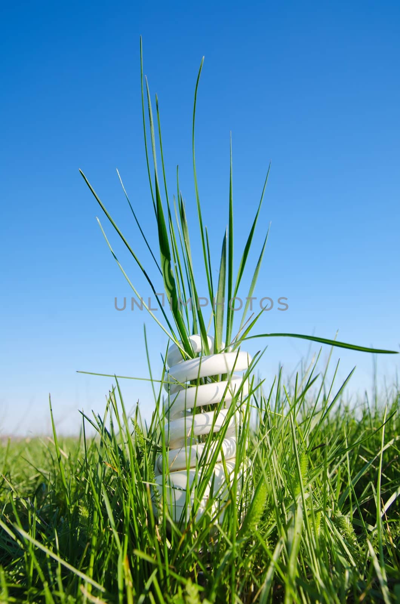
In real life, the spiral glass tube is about 10 cm long.
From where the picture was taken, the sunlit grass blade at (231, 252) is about 34 cm away.
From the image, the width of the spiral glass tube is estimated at 4 cm.
